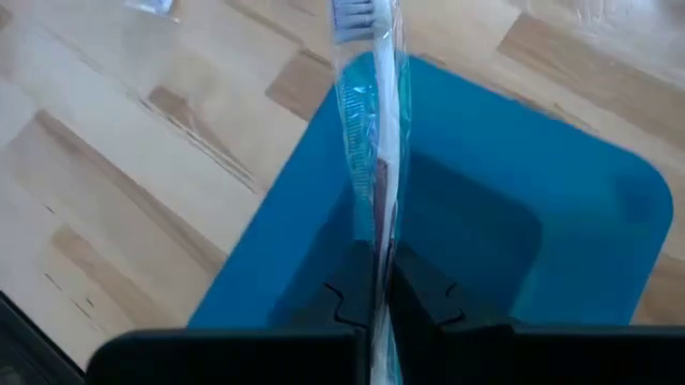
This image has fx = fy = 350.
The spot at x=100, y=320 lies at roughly 0.186 m from the camera.
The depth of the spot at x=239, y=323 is 0.121 m.
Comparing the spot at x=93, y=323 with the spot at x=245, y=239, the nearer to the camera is the spot at x=245, y=239.
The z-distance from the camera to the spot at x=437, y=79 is 0.134 m.
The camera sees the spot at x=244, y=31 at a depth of 0.221 m.
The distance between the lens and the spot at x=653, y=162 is 0.176 m.
